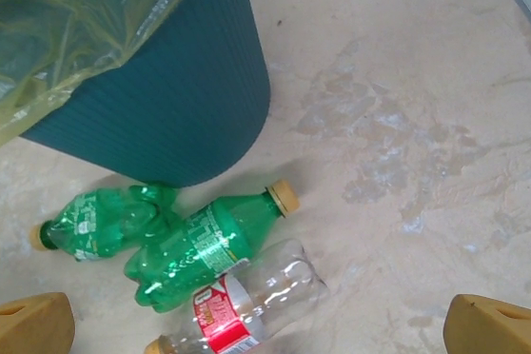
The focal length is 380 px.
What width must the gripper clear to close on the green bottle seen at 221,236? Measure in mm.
About 55 millimetres across.

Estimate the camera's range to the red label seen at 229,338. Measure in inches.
The camera is 11.0 inches from the red label seen at 229,338.

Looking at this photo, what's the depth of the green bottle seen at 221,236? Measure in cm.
Looks like 30.1 centimetres.

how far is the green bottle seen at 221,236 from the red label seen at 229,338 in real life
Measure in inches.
Straight line: 3.0 inches.

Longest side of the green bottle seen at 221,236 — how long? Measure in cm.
I'd say 15.5 centimetres.

